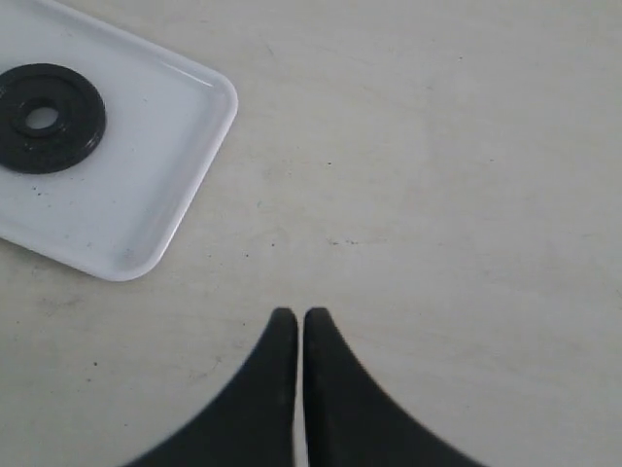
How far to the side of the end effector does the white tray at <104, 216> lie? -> 14.9 centimetres to the left.
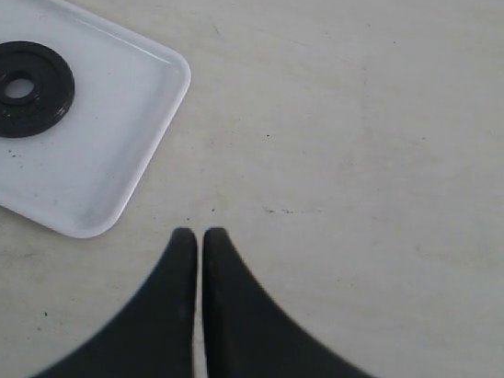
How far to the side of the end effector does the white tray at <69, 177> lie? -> 11.1 centimetres to the left.
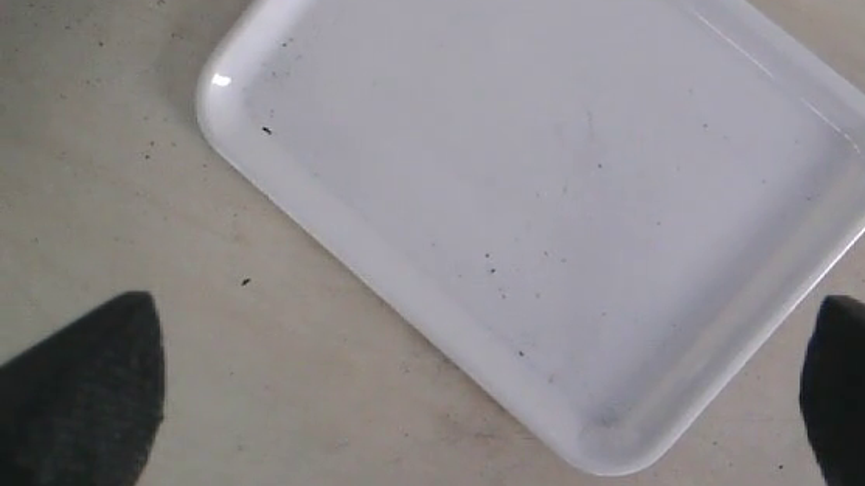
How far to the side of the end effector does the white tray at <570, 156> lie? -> 3.6 centimetres to the right.
